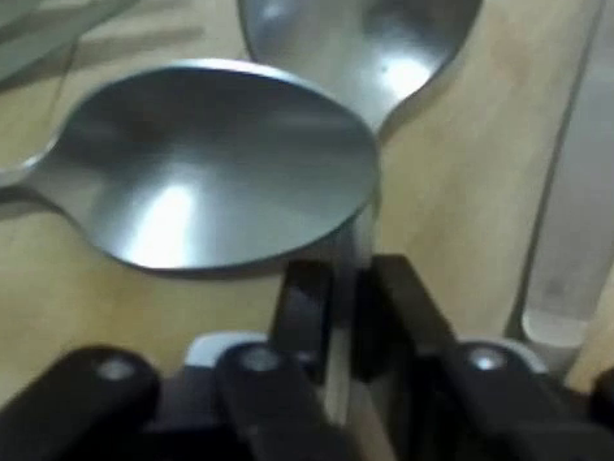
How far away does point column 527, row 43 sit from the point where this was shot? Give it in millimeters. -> I'd say 182 millimeters.
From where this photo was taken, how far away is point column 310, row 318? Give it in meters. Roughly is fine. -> It's about 0.14 meters away.
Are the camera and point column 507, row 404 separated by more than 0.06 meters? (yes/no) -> Yes.
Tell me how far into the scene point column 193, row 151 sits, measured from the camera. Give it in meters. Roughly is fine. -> 0.16 meters, roughly.
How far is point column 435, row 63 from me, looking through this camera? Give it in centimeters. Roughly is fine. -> That's 17 centimeters.
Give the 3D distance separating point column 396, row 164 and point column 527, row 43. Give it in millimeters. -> Roughly 32 millimeters in a straight line.
